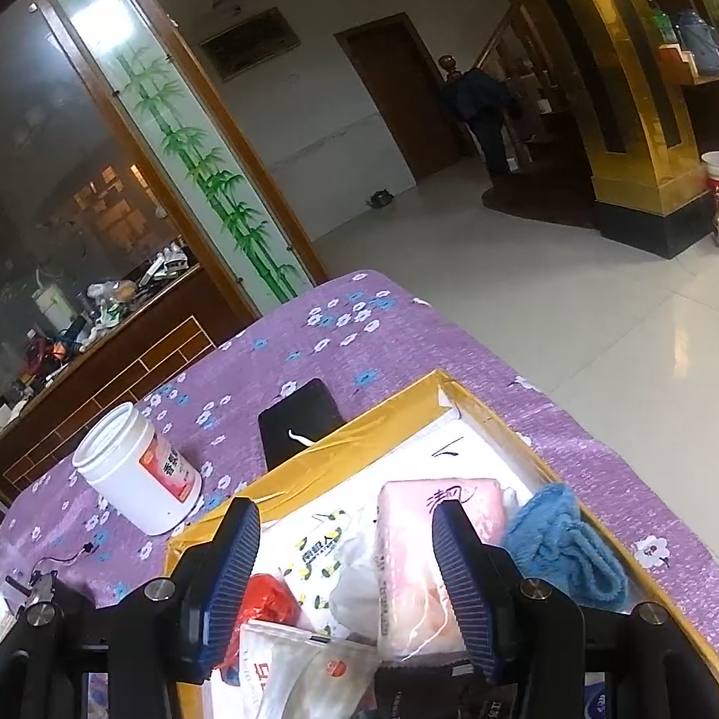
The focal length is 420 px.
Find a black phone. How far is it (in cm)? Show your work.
Pixel: (299, 418)
Edges: (262, 443), (333, 398)
Size in pixels = √((333 - 262)² + (443 - 398)²) = 84 px
True size ≈ 8.1 cm
Depth = focal length · true size / size in pixels = 420 · 8.1 / 84 = 40.5 cm
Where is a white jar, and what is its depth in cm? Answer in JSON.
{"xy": [138, 470], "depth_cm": 33.7}
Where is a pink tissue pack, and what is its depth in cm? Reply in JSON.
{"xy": [416, 562], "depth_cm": 15.9}
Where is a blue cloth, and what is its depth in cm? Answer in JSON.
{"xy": [564, 549], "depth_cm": 12.9}
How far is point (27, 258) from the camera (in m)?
1.07
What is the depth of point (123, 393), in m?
1.17
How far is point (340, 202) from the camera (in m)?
4.19
